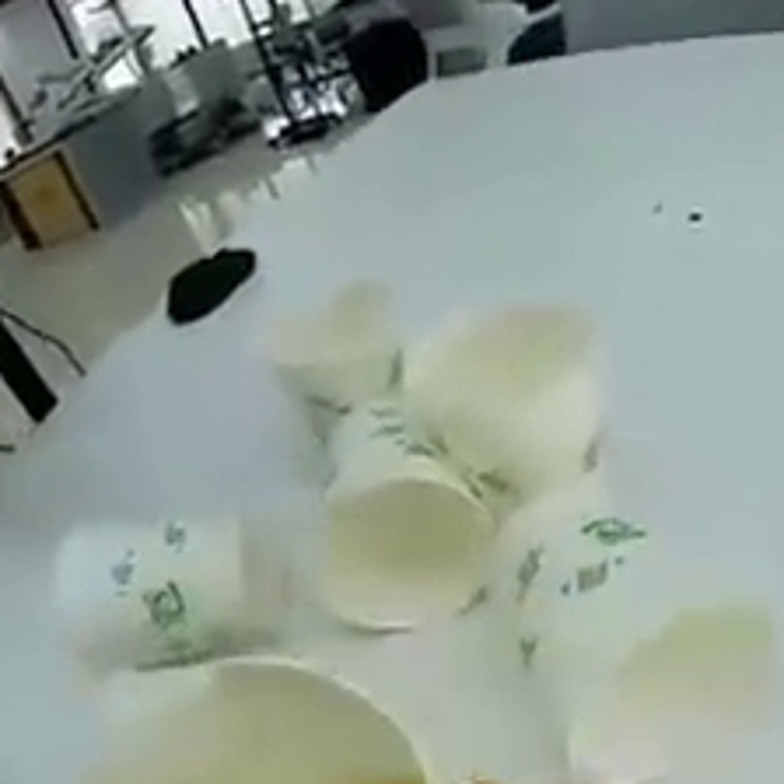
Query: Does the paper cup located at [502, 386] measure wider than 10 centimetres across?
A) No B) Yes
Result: A
